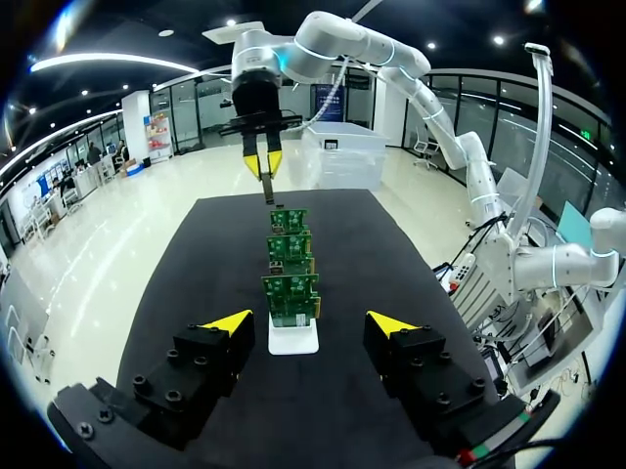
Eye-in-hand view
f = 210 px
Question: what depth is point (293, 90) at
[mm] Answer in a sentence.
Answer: The z-distance from the camera to point (293, 90) is 4222mm.

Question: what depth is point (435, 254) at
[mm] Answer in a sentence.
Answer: The camera sees point (435, 254) at a depth of 1759mm.

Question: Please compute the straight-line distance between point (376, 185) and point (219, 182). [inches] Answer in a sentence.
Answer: The distance of point (376, 185) from point (219, 182) is about 93.5in.

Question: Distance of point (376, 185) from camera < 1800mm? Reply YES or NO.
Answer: NO

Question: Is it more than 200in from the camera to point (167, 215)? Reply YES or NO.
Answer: NO

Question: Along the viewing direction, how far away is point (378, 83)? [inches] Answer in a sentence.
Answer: In this image, the depth of point (378, 83) is roughly 159.5in.

